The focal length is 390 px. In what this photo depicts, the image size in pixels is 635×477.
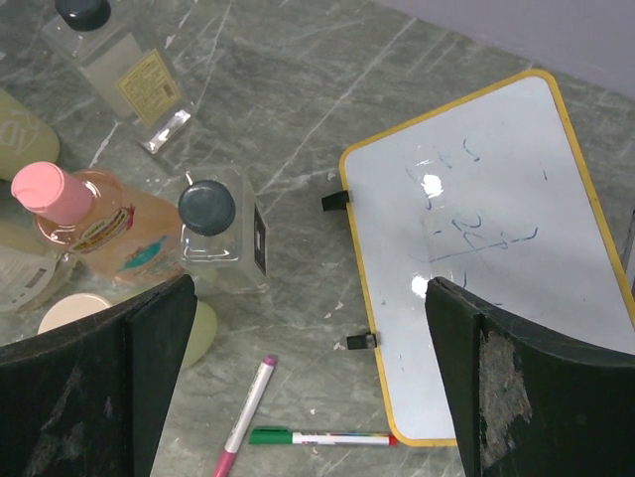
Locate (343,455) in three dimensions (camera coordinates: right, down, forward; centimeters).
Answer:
(1.8, 21.3, 37.6)

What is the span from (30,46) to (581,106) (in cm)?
69.5

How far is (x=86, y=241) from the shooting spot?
25.9 cm

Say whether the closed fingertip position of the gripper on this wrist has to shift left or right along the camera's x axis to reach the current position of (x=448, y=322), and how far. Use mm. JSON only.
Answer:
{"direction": "right", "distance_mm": 43}

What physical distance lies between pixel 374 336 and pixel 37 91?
0.490 meters

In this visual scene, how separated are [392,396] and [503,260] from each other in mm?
161

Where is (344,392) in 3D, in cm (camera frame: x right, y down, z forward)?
(2.0, 15.7, 39.1)

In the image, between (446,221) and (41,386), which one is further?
(446,221)

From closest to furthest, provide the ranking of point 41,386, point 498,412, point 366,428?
point 41,386, point 498,412, point 366,428

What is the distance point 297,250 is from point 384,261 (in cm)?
9.9

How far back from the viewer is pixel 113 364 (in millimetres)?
89

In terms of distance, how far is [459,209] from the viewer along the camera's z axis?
35.2 centimetres

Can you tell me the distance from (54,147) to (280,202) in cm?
26.2

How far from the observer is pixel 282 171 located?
0.450 meters

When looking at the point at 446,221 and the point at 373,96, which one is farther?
the point at 373,96

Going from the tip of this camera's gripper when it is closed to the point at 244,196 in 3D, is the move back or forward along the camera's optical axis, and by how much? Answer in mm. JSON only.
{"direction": "forward", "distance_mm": 130}

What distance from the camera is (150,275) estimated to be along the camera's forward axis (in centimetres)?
37.5

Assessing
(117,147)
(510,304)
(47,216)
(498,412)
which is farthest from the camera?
(117,147)

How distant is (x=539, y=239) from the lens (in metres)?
0.316

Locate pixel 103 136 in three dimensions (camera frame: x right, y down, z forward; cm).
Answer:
(-26.1, -11.7, 45.6)

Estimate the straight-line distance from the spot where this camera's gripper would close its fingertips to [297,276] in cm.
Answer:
27.3

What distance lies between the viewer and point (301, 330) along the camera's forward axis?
1.329ft

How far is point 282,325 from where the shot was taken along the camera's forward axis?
1.332ft

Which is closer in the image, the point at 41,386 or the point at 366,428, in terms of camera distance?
the point at 41,386

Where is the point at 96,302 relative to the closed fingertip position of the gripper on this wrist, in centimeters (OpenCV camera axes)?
(-13.3, 2.3, 8.1)

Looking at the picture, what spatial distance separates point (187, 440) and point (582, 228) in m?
0.399

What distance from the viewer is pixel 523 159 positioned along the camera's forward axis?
1.079ft
